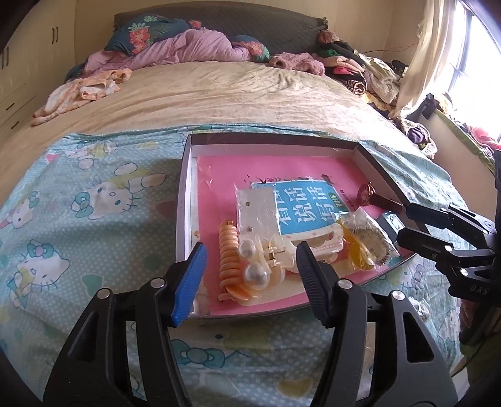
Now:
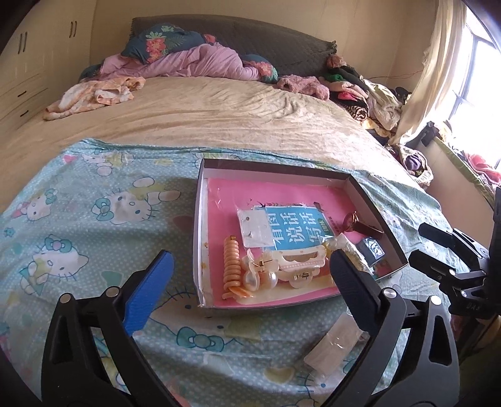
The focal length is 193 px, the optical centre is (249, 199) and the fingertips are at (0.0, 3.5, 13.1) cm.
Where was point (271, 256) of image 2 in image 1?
[278, 243]
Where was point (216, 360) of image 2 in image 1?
[216, 379]
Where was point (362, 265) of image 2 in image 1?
[386, 244]
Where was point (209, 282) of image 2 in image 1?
[202, 280]
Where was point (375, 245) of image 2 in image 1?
[396, 220]
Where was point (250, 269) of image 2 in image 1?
[255, 261]
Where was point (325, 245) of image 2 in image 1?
[341, 223]
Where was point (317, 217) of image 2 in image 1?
[327, 191]
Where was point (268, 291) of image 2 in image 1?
[276, 288]
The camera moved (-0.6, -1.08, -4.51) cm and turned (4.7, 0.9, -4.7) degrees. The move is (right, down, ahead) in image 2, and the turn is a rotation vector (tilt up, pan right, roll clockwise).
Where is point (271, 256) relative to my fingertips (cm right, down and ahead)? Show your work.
In image 1: (278, 243)
Lens distortion: small
Corrected for the turn = (278, 243) rotated by (-4.7, -0.9, 4.7) degrees = (271, 262)
Shift in y = 262 - 256 = 6 px, too small to triangulate
Depth by eye ≈ 20.0 cm
Right of the camera ≈ 2.3 cm
Down from the camera ≈ 6.1 cm
From the fingertips = (right, down, depth) - fingertips = (2.3, 6.1, 20.0) - (0.0, 3.5, 13.1) = (2.3, 2.6, 6.9) cm
Between the fingers? no
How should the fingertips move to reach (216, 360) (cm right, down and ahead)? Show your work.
In image 1: (216, 379)
Lens distortion: too large to triangulate
Depth by eye ≈ 12.5 cm
Right of the camera ≈ -3.0 cm
Down from the camera ≈ 14.3 cm
From the fingertips = (right, down, depth) - fingertips = (-3.0, 14.3, 12.5) - (0.0, 3.5, 13.1) = (-3.0, 10.8, -0.6) cm
Between the fingers? no
